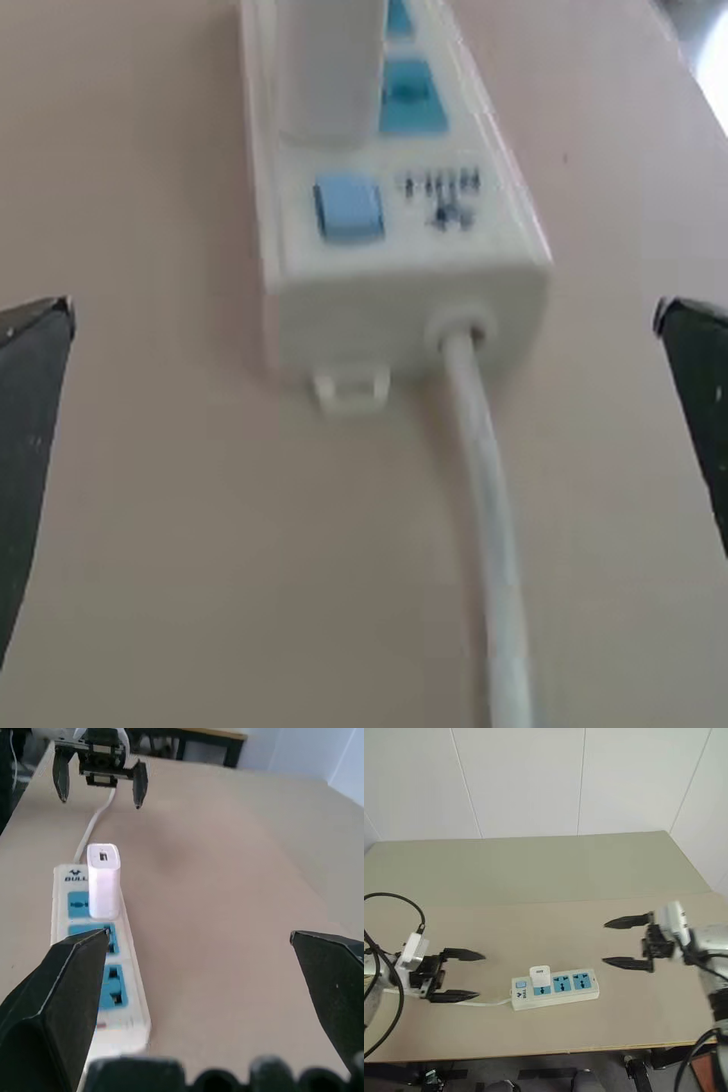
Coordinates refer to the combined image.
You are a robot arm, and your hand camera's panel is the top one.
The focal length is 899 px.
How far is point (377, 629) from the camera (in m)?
0.15
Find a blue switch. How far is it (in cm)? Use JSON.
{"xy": [343, 202], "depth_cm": 17.7}
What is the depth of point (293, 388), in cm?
19.0
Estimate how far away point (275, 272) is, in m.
0.17
